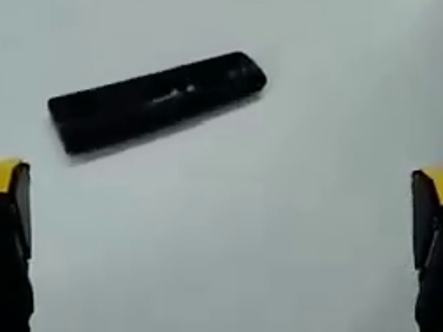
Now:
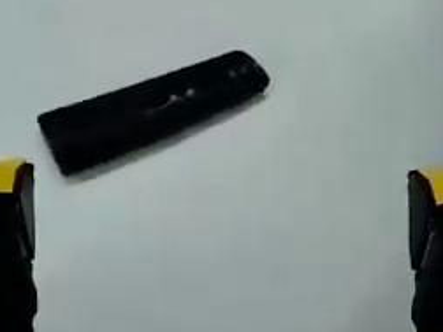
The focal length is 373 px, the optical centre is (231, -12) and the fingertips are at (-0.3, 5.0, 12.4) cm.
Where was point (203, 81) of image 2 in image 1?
[203, 79]
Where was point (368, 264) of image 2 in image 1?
[369, 265]
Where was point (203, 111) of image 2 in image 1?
[203, 105]
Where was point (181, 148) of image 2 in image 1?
[183, 139]
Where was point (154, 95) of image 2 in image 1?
[157, 88]
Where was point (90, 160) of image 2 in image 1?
[95, 143]
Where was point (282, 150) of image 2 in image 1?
[277, 146]
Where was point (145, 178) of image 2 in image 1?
[147, 165]
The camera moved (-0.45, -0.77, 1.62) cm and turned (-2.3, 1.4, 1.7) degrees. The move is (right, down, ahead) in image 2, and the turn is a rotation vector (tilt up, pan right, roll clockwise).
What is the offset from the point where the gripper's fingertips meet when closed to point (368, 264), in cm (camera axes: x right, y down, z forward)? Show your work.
Match in image 1: (369, 265)
Lens distortion: too large to triangulate
Depth by eye ~ 16.0 cm
Right of the camera ~ 7.8 cm
Down from the camera ~ 15.8 cm
From the fingertips = (right, down, depth) - fingertips = (7.8, 15.8, 16.0) - (-0.3, 5.0, 12.4) = (8.1, 10.8, 3.6) cm
Would the fingertips close on that exact spot? no
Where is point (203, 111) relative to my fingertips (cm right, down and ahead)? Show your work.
Match in image 1: (203, 105)
Lens distortion: small
Without the rotation = (203, 105) rotated by (2.3, -1.4, -1.7) degrees = (197, 90)
Disparity in y = 90 - 111 = -21 px
Pixels from centre = 90 - (-12) = 102 px
Depth = (focal length * move down - pixels from centre * move ahead) / disparity = (373 * (-0.77) - 102 * 1.62) / (-21) = (-287.21 - 165.24) / (-21) = -452.45 / (-21) = 21.5 cm
Right of the camera ~ -1.7 cm
Down from the camera ~ 7.4 cm
From the fingertips = (right, down, depth) - fingertips = (-1.7, 7.4, 21.5) - (-0.3, 5.0, 12.4) = (-1.4, 2.4, 9.1) cm
Would the fingertips close on that exact spot? no
